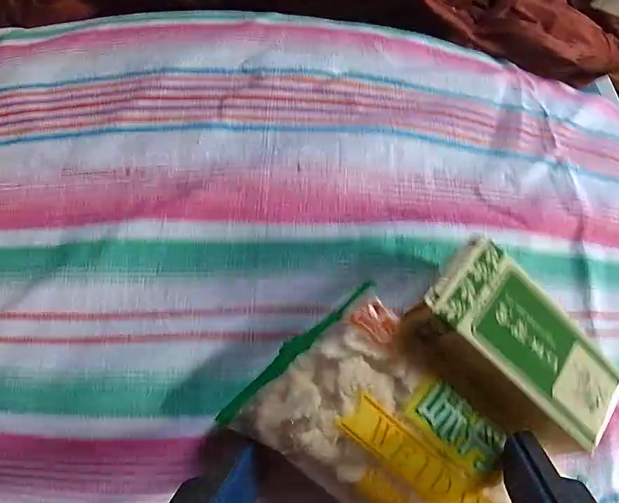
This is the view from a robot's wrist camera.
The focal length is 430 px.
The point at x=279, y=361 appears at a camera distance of 5 in.
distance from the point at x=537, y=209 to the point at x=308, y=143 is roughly 4 in
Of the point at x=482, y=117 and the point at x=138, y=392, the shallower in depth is the point at x=138, y=392.
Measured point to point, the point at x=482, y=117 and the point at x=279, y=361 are 5 in apart.
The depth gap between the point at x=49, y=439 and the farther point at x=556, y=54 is 4 in.
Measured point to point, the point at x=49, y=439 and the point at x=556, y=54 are 12 in apart.
